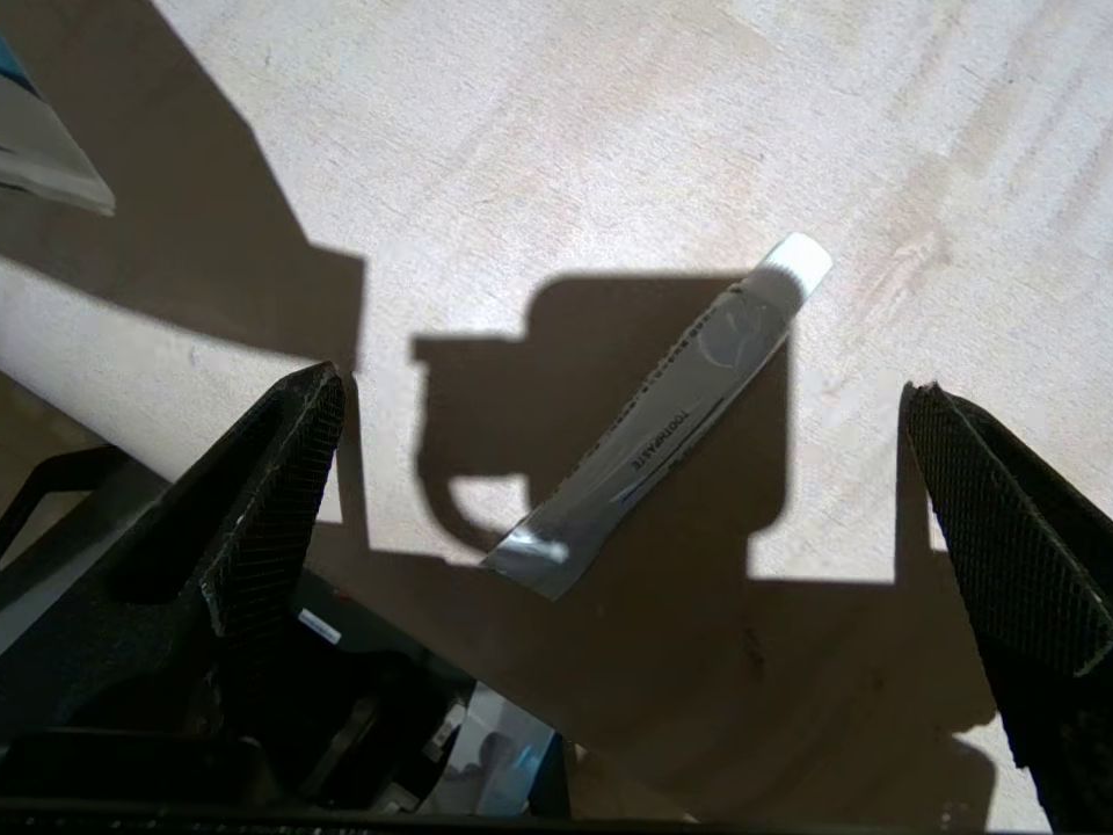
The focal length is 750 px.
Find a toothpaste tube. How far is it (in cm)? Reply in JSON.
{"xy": [660, 430], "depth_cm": 11.8}
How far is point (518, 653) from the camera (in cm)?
13.7
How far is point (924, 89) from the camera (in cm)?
12.5
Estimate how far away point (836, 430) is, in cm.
12.9
